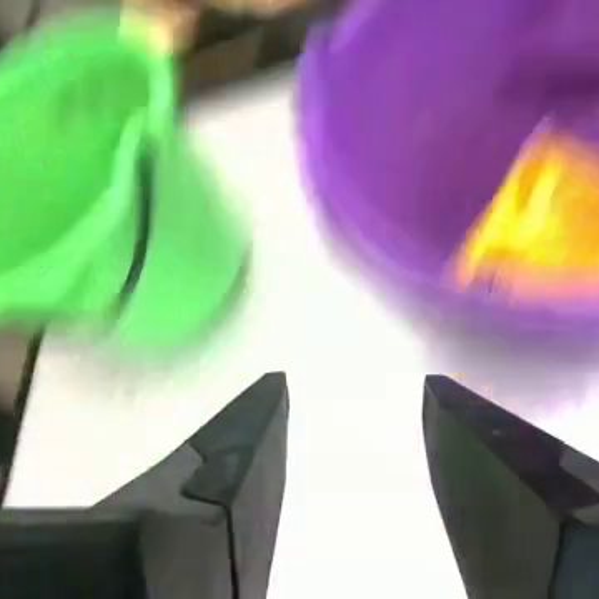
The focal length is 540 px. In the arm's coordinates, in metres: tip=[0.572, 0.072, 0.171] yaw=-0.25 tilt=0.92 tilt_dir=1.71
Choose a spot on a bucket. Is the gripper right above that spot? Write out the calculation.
Bucket: at (415, 150)
Where the gripper would land: (495, 493)
Gap right in the image: about -0.001 m
Gap up in the image: about 0.128 m
Image right, in the arm's axes = (cos(yaw), sin(yaw)) = (cos(-0.25), sin(-0.25)) = (0.969, -0.247)
Image up, in the arm's axes = (-sin(yaw), cos(yaw)) = (0.247, 0.969)
Move = gap right * image right + gap up * image up = -0.001 * (0.969, -0.247) + 0.128 * (0.247, 0.969) = (0.031, 0.124) m
Target = tip + move = (0.572, 0.072) + (0.031, 0.124) = (0.603, 0.196) m
Length of the move = sqrt(0.031^2 + 0.124^2) = 0.128 m
Lined up (within 0.02 m)? 0.128 >= 0.02, so no
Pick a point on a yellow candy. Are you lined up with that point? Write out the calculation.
Yellow candy: at (569, 217)
Where the gripper would land: (495, 493)
Gap right in the image: about 0.053 m
Gap up in the image: about 0.102 m
Image right, in the arm's axes = (cos(yaw), sin(yaw)) = (cos(-0.25), sin(-0.25)) = (0.969, -0.247)
Image up, in the arm's axes = (-sin(yaw), cos(yaw)) = (0.247, 0.969)
Move = gap right * image right + gap up * image up = 0.053 * (0.969, -0.247) + 0.102 * (0.247, 0.969) = (0.077, 0.086) m
Target = tip + move = (0.572, 0.072) + (0.077, 0.086) = (0.649, 0.158) m
Length of the move = sqrt(0.077^2 + 0.086^2) = 0.115 m
Lined up (within 0.02 m)? 0.115 >= 0.02, so no
